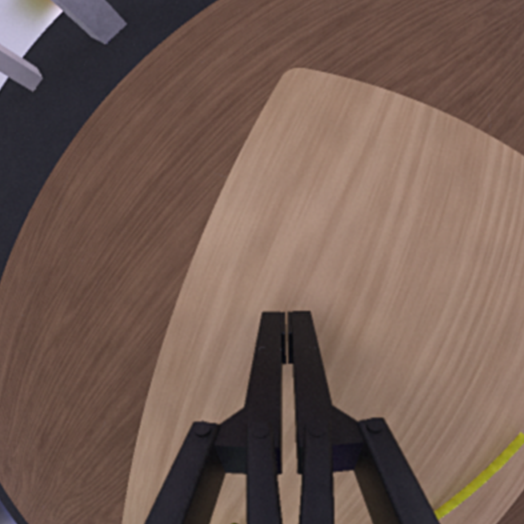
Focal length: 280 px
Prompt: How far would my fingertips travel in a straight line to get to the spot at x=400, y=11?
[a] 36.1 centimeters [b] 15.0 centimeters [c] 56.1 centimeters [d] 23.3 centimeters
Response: [d] 23.3 centimeters

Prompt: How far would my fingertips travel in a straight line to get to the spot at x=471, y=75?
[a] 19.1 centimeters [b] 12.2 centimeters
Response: [a] 19.1 centimeters

